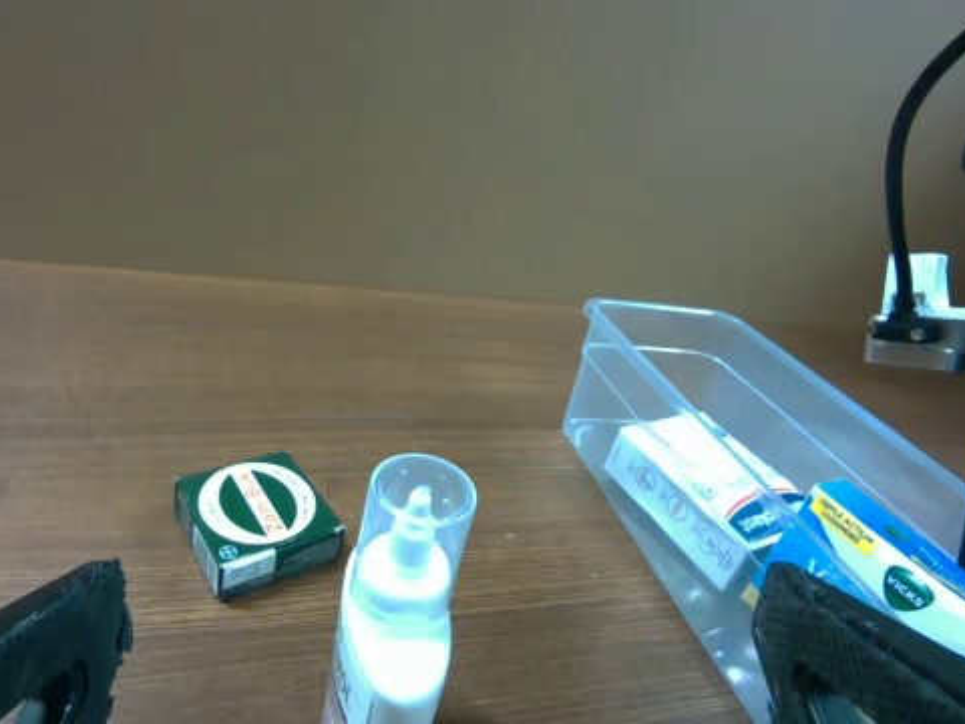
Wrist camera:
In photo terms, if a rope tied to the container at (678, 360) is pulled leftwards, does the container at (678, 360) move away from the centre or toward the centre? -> toward the centre
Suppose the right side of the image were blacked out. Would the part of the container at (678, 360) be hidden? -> yes
